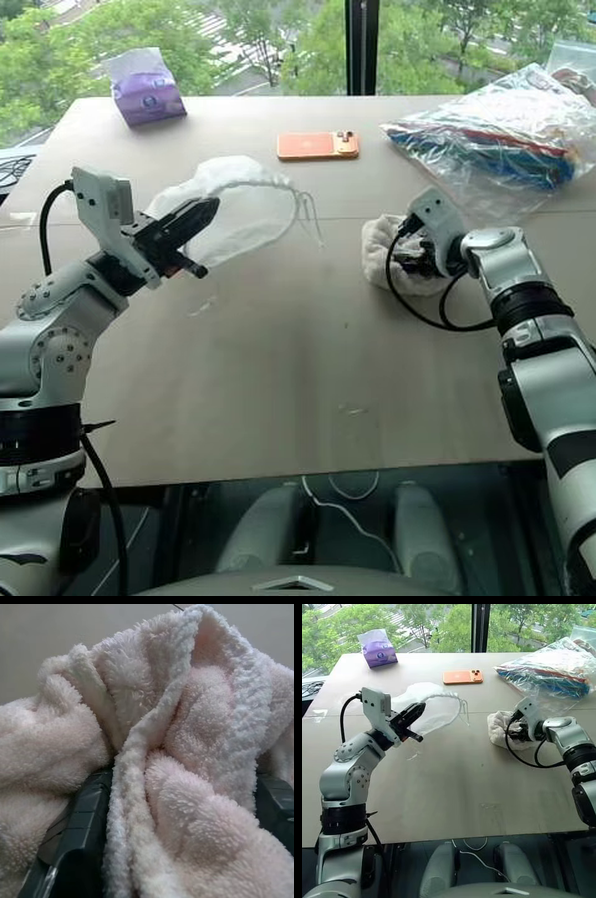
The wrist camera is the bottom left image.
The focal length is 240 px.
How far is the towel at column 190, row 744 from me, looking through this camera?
approximately 0.069 m
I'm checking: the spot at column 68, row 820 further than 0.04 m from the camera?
yes
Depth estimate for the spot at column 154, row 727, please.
approximately 0.073 m
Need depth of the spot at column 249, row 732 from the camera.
approximately 0.065 m
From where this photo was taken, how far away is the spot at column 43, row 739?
approximately 0.070 m
